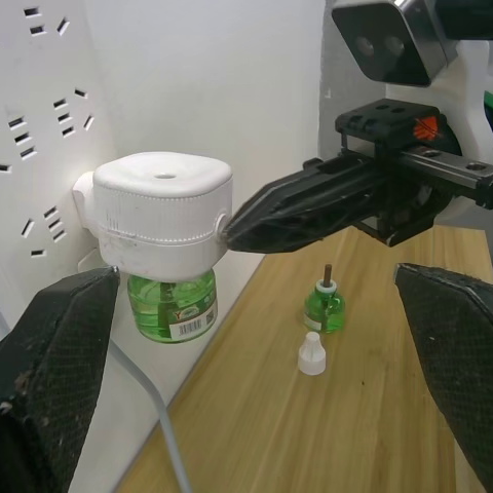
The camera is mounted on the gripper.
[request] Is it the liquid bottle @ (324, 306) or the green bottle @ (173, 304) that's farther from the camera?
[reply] liquid bottle
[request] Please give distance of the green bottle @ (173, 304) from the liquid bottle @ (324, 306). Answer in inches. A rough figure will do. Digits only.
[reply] 10
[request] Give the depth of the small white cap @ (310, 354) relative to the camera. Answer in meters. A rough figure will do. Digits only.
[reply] 0.37
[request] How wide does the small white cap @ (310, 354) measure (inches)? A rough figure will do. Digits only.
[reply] 1
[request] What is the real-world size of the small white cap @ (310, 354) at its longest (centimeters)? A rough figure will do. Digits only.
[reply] 4
